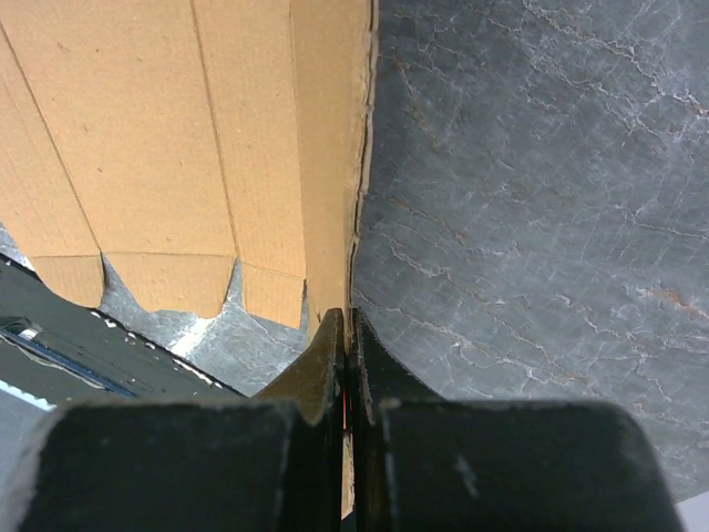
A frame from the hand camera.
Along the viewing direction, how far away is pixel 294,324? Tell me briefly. Pixel 294,324 sits about 30.4 cm away.
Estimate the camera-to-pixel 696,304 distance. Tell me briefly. Pixel 696,304 sits about 28.7 cm away.
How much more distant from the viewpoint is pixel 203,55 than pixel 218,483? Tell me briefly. About 17.7 cm.
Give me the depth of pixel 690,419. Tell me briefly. Its depth is about 34.7 cm.
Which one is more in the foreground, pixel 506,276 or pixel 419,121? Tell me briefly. Pixel 419,121 is in front.
